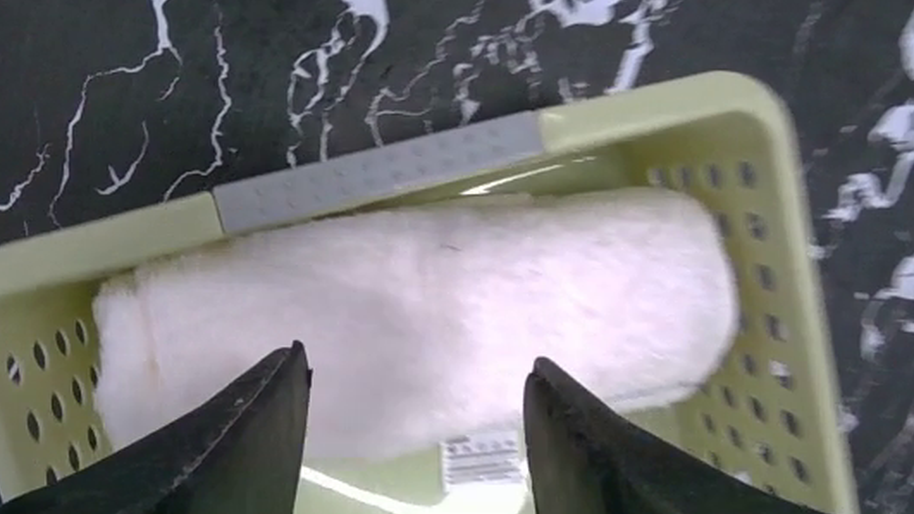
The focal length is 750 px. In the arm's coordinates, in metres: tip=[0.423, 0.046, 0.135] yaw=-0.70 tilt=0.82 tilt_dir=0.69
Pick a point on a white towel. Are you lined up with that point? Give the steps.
White towel: at (443, 291)
Where the gripper would land, going straight down: (386, 334)
Error right in the image ≈ 0.014 m
Error up in the image ≈ 0.011 m
Image right, in the arm's axes = (cos(yaw), sin(yaw)) = (cos(-0.70), sin(-0.70)) = (0.765, -0.644)
Image up, in the arm's axes = (-sin(yaw), cos(yaw)) = (0.644, 0.765)
Move = error right × image right + error up × image up = 0.014 × (0.765, -0.644) + 0.011 × (0.644, 0.765) = (0.018, -0.001) m
Goal = tip + move = (0.423, 0.046) + (0.018, -0.001) = (0.441, 0.045) m
Length of the move = √(0.018² + (-0.001)²) = 0.018 m
Lined up (within 0.02 m)? 0.018 < 0.02, so yes
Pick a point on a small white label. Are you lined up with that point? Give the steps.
Small white label: at (479, 454)
Where the gripper would land, going straight down: (386, 334)
Error right in the image ≈ 0.043 m
Error up in the image ≈ -0.058 m
Image right, in the arm's axes = (cos(yaw), sin(yaw)) = (cos(-0.70), sin(-0.70)) = (0.765, -0.644)
Image up, in the arm's axes = (-sin(yaw), cos(yaw)) = (0.644, 0.765)
Move = error right × image right + error up × image up = 0.043 × (0.765, -0.644) + (-0.058) × (0.644, 0.765) = (-0.004, -0.072) m
Goal = tip + move = (0.423, 0.046) + (-0.004, -0.072) = (0.419, -0.026) m
Length of the move = √((-0.004)² + (-0.072)²) = 0.072 m
Lined up (within 0.02 m)? 0.072 ≥ 0.02, so no
